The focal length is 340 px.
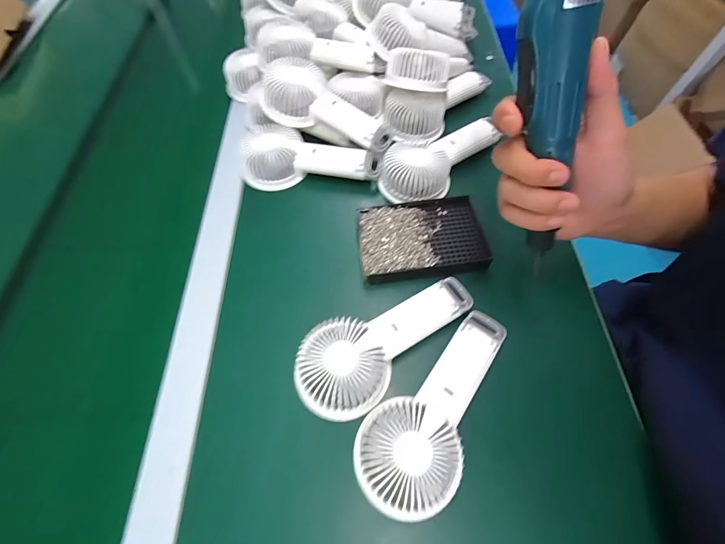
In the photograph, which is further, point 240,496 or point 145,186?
point 145,186

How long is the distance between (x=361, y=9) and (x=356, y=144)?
0.757ft

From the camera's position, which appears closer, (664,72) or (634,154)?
(634,154)

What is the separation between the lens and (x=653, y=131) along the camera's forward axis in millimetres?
1127

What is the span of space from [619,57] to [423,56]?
156.6 centimetres

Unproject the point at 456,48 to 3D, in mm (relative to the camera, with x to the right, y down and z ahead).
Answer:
(145, -345, 522)

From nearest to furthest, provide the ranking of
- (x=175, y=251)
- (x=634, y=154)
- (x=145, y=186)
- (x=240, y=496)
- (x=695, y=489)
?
(x=695, y=489) < (x=240, y=496) < (x=634, y=154) < (x=145, y=186) < (x=175, y=251)

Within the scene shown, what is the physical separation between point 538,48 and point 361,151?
247 millimetres

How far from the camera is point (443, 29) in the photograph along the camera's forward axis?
20.18 inches

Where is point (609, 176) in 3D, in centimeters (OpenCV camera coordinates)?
(17.3, -6.7, 23.6)

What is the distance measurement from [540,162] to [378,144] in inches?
9.21

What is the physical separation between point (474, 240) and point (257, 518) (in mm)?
408

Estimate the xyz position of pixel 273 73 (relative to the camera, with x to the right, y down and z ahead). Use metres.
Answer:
(-0.112, -0.249, 0.423)

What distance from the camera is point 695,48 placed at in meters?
1.362

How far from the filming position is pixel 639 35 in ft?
4.560

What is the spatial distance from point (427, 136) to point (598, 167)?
262 millimetres

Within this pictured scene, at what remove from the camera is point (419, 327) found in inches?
12.56

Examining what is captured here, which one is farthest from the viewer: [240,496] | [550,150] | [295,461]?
[295,461]

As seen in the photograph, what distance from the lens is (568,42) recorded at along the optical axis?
197 mm

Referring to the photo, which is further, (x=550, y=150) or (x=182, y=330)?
(x=182, y=330)

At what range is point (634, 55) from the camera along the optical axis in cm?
141.8

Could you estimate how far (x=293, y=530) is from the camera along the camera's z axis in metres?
0.395

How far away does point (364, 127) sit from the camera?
16.60 inches
